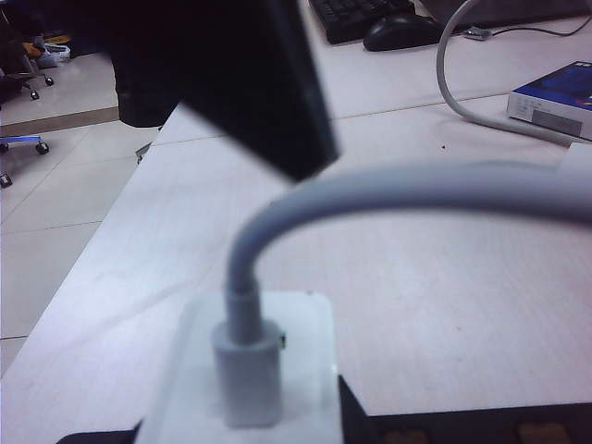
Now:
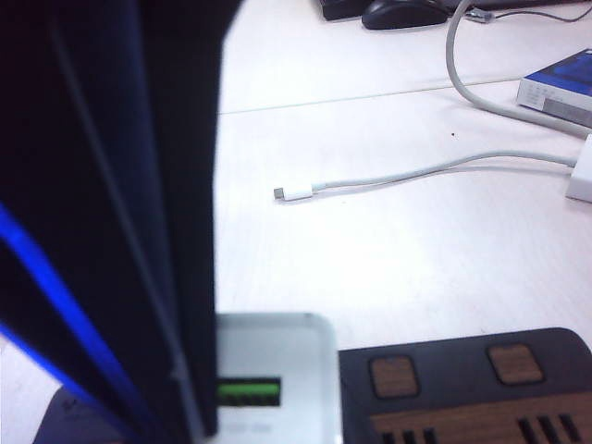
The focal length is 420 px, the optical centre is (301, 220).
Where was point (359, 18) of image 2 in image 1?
[361, 41]
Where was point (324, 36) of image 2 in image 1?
[327, 59]
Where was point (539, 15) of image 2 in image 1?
[535, 30]
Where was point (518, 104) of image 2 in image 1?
[508, 117]
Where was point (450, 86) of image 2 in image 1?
[443, 102]
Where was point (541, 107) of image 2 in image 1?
[530, 119]
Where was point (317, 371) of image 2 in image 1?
moved
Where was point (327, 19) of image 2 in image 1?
[332, 43]
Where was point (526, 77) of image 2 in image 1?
[514, 90]
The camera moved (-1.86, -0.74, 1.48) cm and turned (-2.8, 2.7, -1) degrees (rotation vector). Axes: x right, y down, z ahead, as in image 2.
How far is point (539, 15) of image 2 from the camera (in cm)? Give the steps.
Match in image 1: (535, 30)
Lens distortion: small
With the camera's turn undone = (535, 30) rotated by (2.8, -2.7, 1) degrees = (518, 14)
Shift in x = 518 - 539 = -21 px
Pixels from centre = 518 - 301 = 217 px
Depth = (focal length × move right - pixels from centre × move ahead) / shift = (420 × (-1.86) - 217 × 1.48) / (-21) = (-781.2 - 321.16) / (-21) = -1102.36 / (-21) = 52.5 cm
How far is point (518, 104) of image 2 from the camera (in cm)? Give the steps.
Match in image 1: (508, 117)
Lens distortion: small
With the camera's turn undone = (508, 117) rotated by (2.8, -2.7, 1) degrees = (488, 101)
Shift in x = 488 - 518 = -30 px
Pixels from centre = 488 - 301 = 187 px
Depth = (focal length × move right - pixels from centre × move ahead) / shift = (420 × (-1.86) - 187 × 1.48) / (-30) = (-781.2 - 276.76) / (-30) = -1057.96 / (-30) = 35.3 cm
